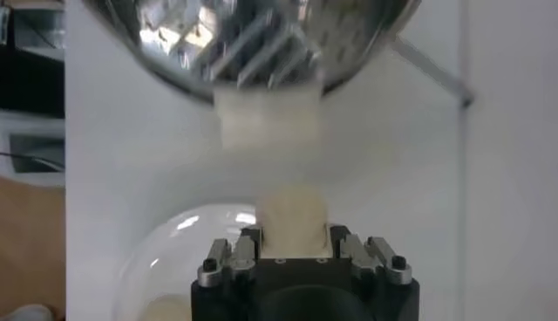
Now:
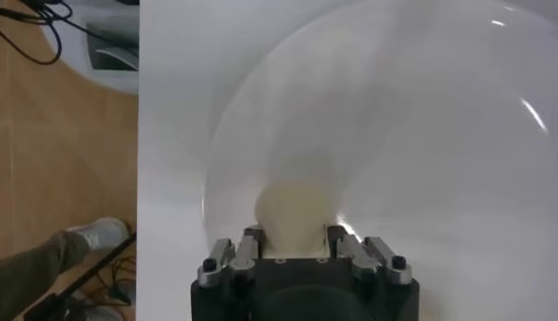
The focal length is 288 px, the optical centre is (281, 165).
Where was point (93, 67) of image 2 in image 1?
[16, 171]
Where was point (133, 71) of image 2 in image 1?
[59, 173]
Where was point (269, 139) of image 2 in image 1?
[149, 277]
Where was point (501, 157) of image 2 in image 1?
hidden
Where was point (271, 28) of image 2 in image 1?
[147, 212]
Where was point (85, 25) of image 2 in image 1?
[8, 137]
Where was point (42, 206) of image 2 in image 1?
out of view
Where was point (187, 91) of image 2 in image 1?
[97, 250]
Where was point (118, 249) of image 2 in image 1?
out of view
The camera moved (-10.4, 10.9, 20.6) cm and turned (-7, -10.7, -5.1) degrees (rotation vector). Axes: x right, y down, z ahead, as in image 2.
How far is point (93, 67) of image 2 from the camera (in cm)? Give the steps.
Same point in image 1: (16, 171)
Lens distortion: small
Without the rotation = (16, 171) rotated by (7, 10.7, 5.1) degrees = (102, 119)
Shift in y = 119 - 67 = 52 px
Pixels from centre = 119 - 165 = -46 px
Depth = (focal length × move down - pixels from centre × move ahead) / shift = (288 × 10.9 - (-46) × 20.6) / 52 = (3139.2 - (-947.6)) / 52 = 4086.8 / 52 = 78.6 cm
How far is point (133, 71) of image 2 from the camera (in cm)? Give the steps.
Same point in image 1: (59, 173)
Lens distortion: small
Without the rotation = (59, 173) rotated by (7, 10.7, 5.1) degrees = (135, 123)
Shift in y = 123 - 71 = 52 px
Pixels from centre = 123 - 165 = -42 px
Depth = (focal length × move down - pixels from centre × move ahead) / shift = (288 × 10.9 - (-42) × 20.6) / 52 = (3139.2 - (-865.2)) / 52 = 4004.4 / 52 = 77.0 cm
